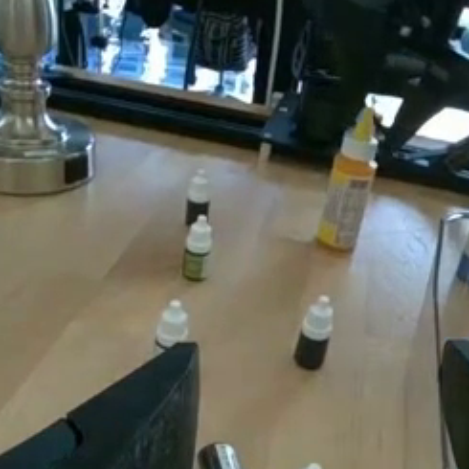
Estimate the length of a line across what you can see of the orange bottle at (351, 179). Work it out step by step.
Real size ≈ 11.8 cm
Edge pixels: (335, 247), (370, 107)
Size in the image = √((370 - 335)² + (247 - 107)²) = 144 px
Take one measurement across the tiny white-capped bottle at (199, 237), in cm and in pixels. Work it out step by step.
Real size ≈ 5.0 cm
Edge pixels: (192, 280), (203, 214)
Size in the image = √((203 - 192)² + (280 - 214)²) = 67 px
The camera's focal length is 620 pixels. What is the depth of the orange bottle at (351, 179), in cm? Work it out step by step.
Depth = focal length · real size / size in the image = 620 · 11.8 / 144 = 50.8 cm
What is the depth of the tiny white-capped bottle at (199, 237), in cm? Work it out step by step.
Depth = focal length · real size / size in the image = 620 · 5.0 / 67 = 46.3 cm
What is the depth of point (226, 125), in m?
0.731
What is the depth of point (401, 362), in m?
0.409
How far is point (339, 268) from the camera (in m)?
0.505
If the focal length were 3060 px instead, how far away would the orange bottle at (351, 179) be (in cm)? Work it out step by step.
Depth = focal length · real size / size in the image = 3060 · 11.8 / 144 = 250.8 cm
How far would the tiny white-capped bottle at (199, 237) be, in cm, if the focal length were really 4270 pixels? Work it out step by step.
Depth = focal length · real size / size in the image = 4270 · 5.0 / 67 = 318.7 cm
